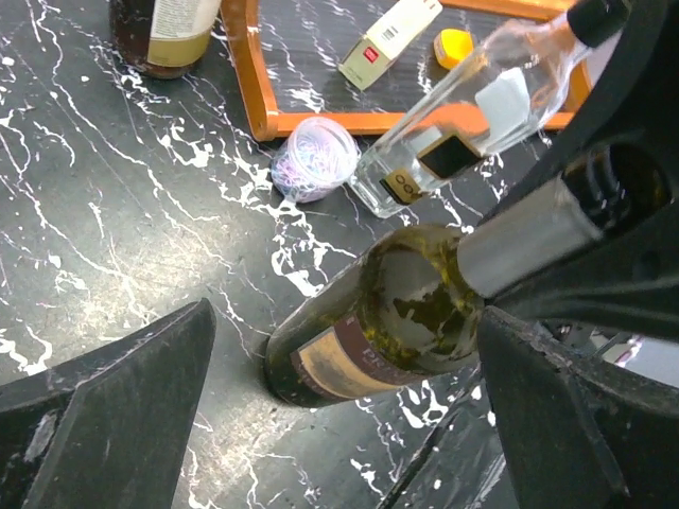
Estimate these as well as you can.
Which is more close to camera, the spot at (632, 378) or the spot at (273, 361)? spot at (632, 378)
Which is more close to camera, the spot at (444, 116) or the spot at (419, 82)? spot at (444, 116)
Which is more close to camera, the spot at (220, 277) or the spot at (134, 387)? spot at (134, 387)
how far away is the spot at (240, 295) from the camera in this shot
Use meters. 0.368
How far would I have to move to get from the spot at (632, 378) to the spot at (134, 387) in a straight line (meters)? 0.102
